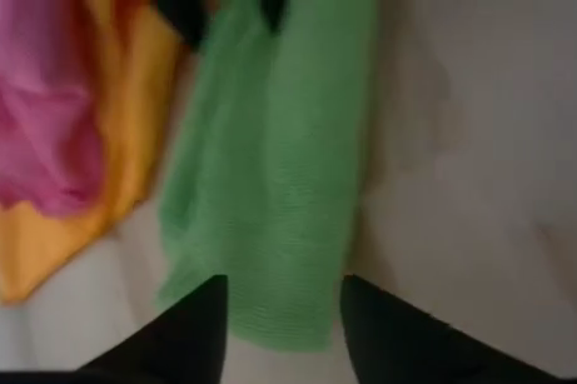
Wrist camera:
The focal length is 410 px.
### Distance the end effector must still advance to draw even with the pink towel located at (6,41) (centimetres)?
10.8

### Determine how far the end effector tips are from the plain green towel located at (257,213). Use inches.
1.7

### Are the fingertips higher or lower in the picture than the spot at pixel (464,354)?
higher

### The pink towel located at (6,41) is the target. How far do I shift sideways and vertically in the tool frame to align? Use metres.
0.126 to the left; 0.073 up

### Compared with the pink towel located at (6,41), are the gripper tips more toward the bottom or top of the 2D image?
bottom

